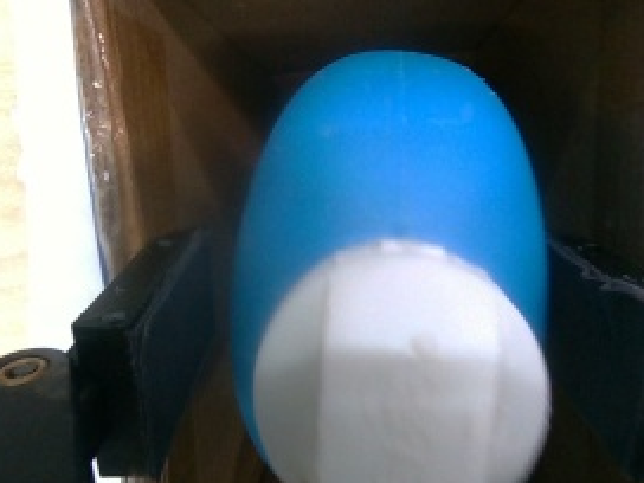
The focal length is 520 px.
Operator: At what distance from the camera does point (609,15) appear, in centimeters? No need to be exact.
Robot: 10 cm.
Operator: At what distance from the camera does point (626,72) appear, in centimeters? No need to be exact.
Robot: 9 cm.
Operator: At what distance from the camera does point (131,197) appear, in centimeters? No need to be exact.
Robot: 8 cm.
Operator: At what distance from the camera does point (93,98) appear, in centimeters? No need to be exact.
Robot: 8 cm.
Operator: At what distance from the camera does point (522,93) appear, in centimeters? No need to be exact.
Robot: 15 cm.
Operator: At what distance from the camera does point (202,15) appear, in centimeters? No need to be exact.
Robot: 13 cm.
